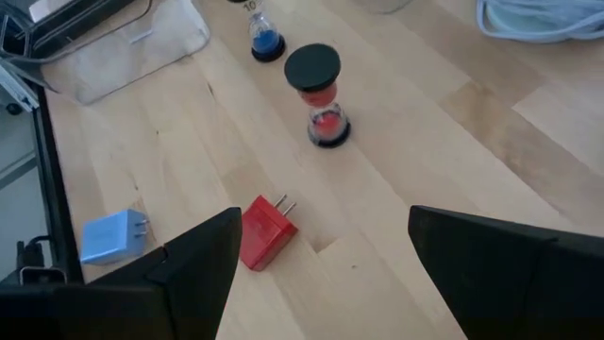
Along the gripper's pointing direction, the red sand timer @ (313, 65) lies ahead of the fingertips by 16.5 centimeters.
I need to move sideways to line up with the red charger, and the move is 3.9 centimeters left.
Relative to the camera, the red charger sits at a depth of 27.8 centimeters.
